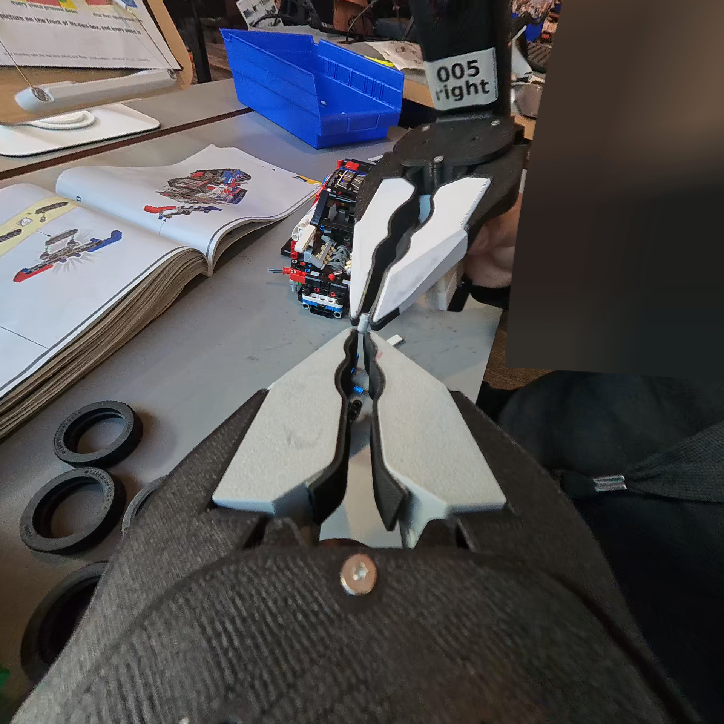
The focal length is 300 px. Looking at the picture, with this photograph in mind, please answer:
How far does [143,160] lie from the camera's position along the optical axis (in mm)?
429

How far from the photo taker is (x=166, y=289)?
0.263 meters

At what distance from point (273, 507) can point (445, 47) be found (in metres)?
0.230

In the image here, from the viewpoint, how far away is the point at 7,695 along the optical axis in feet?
0.430

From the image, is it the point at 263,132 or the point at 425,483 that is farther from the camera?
the point at 263,132

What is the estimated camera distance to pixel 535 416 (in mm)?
243

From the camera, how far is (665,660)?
0.436 feet

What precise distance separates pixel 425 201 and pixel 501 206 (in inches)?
2.22

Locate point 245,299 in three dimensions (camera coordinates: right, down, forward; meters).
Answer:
(-0.114, -0.061, 0.296)

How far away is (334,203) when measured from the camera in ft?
1.041

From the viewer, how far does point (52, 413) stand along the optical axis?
0.672ft

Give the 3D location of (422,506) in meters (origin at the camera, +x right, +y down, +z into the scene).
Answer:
(0.013, 0.031, 0.066)

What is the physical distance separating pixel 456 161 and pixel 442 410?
0.157m

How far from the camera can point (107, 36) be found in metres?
0.389

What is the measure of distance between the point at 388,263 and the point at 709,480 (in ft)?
0.615

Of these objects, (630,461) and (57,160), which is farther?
(57,160)

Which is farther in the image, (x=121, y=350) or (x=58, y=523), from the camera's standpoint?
(x=121, y=350)

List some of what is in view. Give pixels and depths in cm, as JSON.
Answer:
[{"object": "small grey pin", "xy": [364, 322], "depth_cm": 14.6}]
